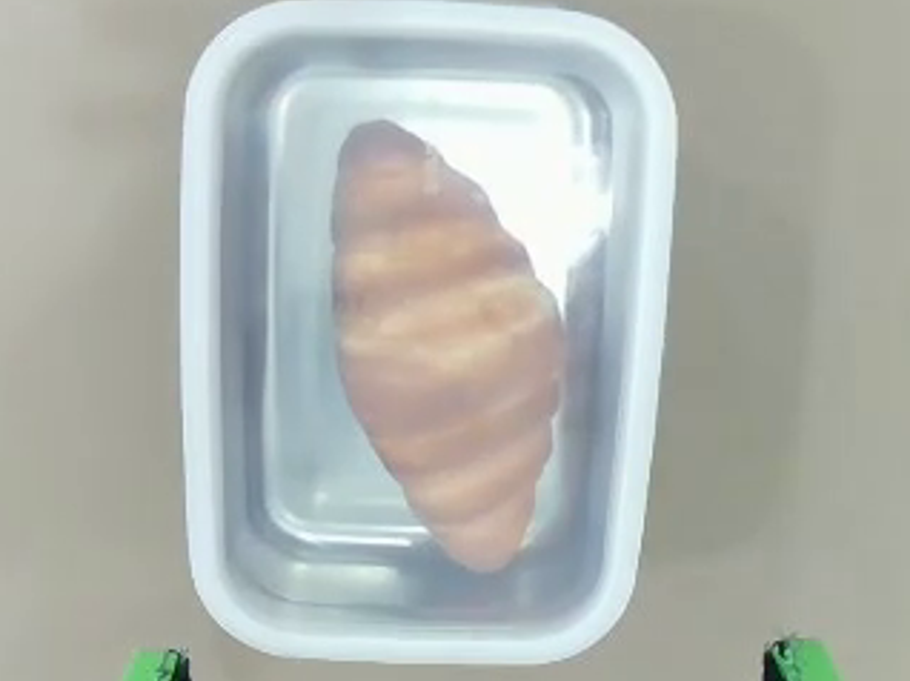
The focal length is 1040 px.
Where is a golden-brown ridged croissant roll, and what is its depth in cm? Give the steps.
Position in the image: (447, 321)
Edge pixels: (445, 162), (458, 562)
Apparent span = √((458 - 445)² + (562 - 162)²) = 400 px
Real span ≈ 12.4 cm
Depth = focal length × real span / apparent span = 1040 × 12.4 / 400 = 32.2 cm
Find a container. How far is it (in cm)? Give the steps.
Position in the image: (427, 181)
Edge pixels: (406, 659), (436, 1)
Apparent span = √((436 - 406)² + (659 - 1)²) = 659 px
Real span ≈ 20.3 cm
Depth = focal length × real span / apparent span = 1040 × 20.3 / 659 = 32.0 cm
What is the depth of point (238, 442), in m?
0.338
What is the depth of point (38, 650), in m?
0.372
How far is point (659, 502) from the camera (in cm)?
35.8
